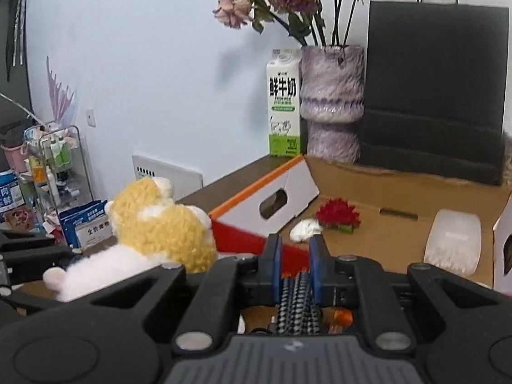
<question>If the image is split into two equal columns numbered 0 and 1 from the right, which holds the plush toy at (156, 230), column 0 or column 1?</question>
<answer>Column 1</answer>
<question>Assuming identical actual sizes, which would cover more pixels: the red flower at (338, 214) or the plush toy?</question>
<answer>The plush toy</answer>
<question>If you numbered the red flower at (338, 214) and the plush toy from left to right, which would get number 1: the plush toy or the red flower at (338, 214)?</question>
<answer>The plush toy</answer>
